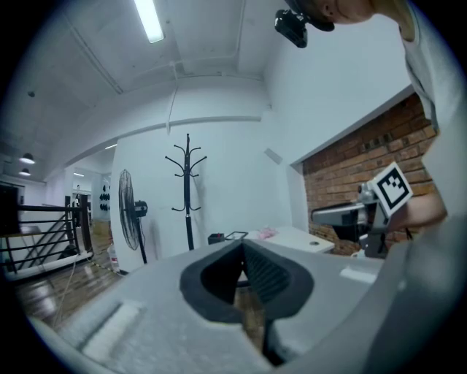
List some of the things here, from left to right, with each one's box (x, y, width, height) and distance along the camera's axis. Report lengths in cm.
1. black coat rack: [165, 134, 42, 117]; 96.8 cm
2. small black box: [208, 233, 17, 12]; 61.3 cm
3. pink cloth: [258, 228, 20, 12]; 80.7 cm

